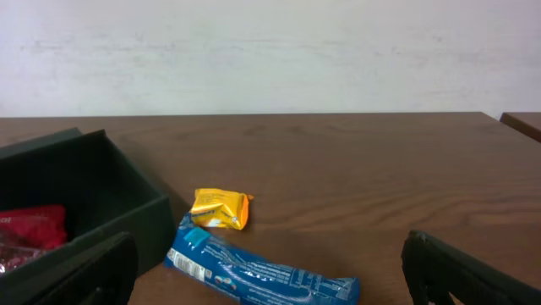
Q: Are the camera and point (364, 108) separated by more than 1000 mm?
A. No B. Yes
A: A.
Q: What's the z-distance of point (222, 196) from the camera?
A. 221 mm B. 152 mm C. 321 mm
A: C.
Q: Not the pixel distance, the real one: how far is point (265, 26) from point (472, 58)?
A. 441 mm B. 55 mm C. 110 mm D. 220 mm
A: A.
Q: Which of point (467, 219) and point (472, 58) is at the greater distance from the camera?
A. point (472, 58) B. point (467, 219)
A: A.
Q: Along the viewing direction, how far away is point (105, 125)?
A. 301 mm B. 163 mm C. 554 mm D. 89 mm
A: C.
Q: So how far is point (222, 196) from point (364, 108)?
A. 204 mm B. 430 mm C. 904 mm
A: B.
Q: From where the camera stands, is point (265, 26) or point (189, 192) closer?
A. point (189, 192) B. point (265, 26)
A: A.
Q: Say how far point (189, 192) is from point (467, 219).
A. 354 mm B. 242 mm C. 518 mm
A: A.
